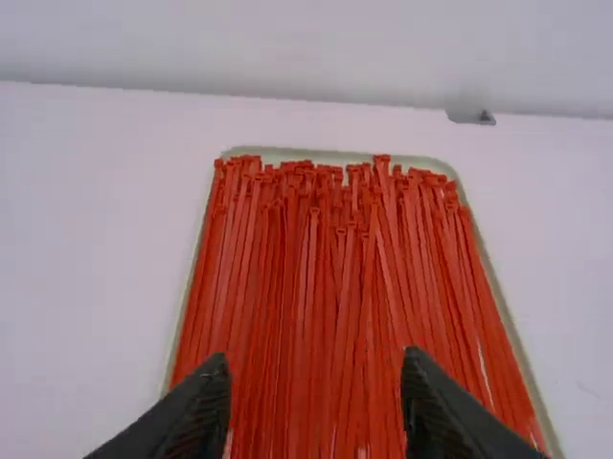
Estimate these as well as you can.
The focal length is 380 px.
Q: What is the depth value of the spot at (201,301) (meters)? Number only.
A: 0.288
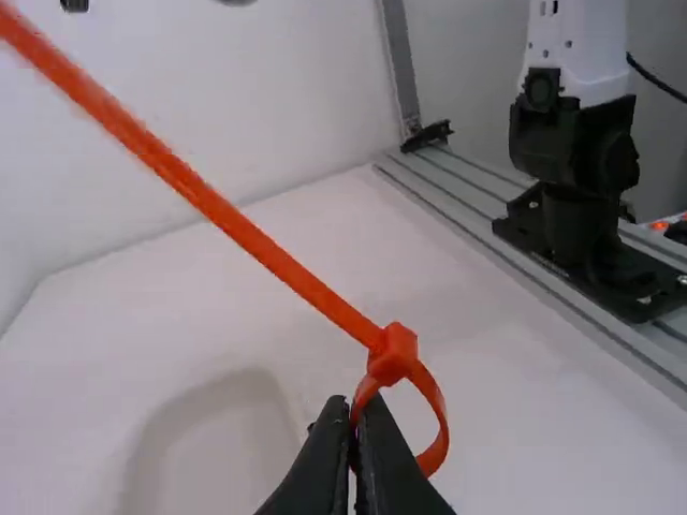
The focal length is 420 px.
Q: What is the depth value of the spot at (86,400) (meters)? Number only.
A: 0.459
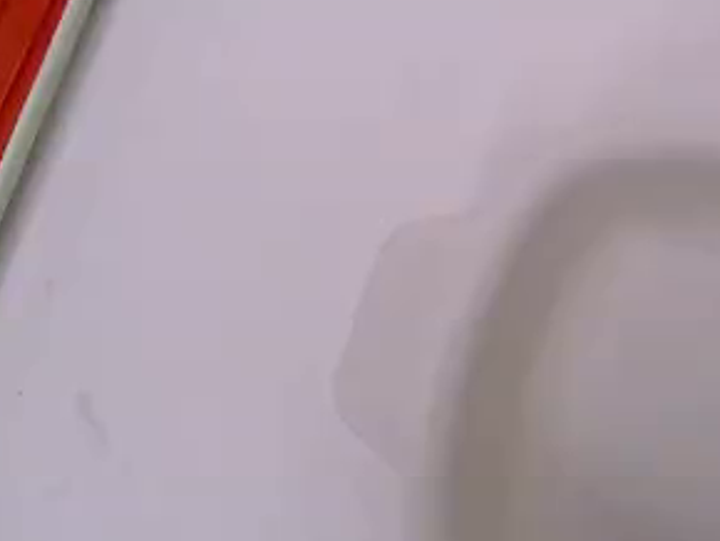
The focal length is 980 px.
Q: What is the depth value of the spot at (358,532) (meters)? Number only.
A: 0.273
